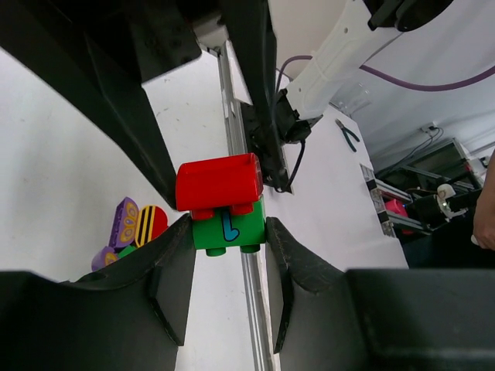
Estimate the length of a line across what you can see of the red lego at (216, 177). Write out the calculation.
Physical size ≈ 2.1 cm
Opposite edges: (214, 159), (221, 207)
Apparent size = sqrt((221 - 214)^2 + (207 - 159)^2) = 49 px
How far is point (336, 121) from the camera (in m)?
0.98
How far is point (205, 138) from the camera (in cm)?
54.8
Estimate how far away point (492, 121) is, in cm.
234.0
